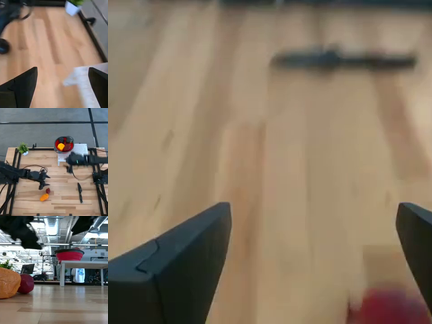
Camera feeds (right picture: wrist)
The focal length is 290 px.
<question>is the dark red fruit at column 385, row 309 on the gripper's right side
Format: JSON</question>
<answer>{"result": true}</answer>
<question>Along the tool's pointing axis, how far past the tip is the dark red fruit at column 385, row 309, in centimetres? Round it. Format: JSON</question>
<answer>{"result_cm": 8}</answer>
